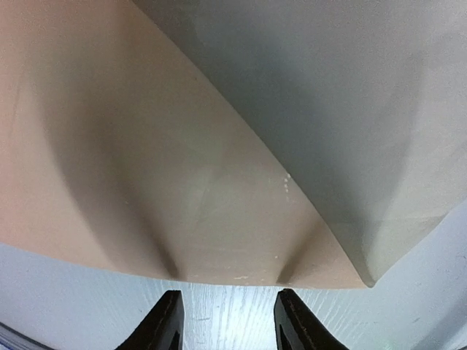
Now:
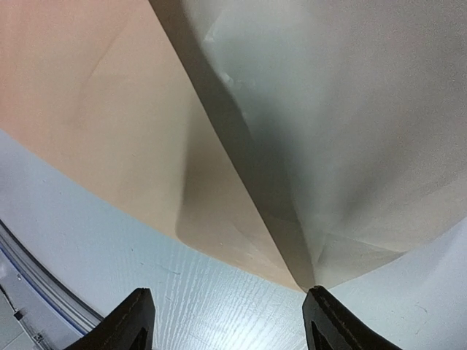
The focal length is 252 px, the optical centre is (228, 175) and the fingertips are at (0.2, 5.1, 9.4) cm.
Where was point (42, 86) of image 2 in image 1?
out of view
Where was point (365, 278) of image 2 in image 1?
[413, 250]
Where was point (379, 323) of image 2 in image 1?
[427, 283]
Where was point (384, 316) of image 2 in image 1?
[432, 276]
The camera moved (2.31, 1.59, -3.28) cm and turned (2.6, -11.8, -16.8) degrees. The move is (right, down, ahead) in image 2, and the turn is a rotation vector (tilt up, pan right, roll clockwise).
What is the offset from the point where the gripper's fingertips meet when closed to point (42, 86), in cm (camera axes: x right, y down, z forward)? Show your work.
Match in image 1: out of view, so can't triangulate
Estimated depth: about 14.8 cm
Right of the camera: about -14.2 cm
Down from the camera: about -6.8 cm
Offset = (right, down, depth) - fingertips = (-14.2, -6.8, 14.8) - (0.2, 5.1, 9.4) = (-14.4, -11.9, 5.4) cm
If I closed now, would that point be between the fingertips? no
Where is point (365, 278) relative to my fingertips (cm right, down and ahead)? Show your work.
Match in image 1: (413, 250)
Lens distortion: too large to triangulate
Estimated depth: about 10.7 cm
Right of the camera: about 6.9 cm
Down from the camera: about 5.2 cm
Offset = (right, down, depth) - fingertips = (6.9, 5.2, 10.7) - (0.2, 5.1, 9.4) = (6.7, 0.1, 1.3) cm
If I closed now, would that point be between the fingertips? no
